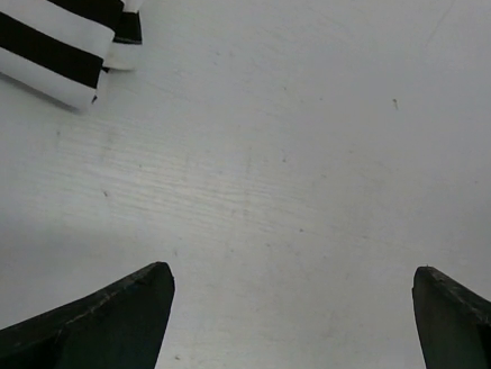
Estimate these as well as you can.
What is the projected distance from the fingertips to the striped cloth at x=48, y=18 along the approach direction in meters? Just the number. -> 0.177
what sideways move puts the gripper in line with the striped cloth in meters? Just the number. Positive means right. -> -0.149
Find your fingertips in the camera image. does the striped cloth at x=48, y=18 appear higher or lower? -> higher
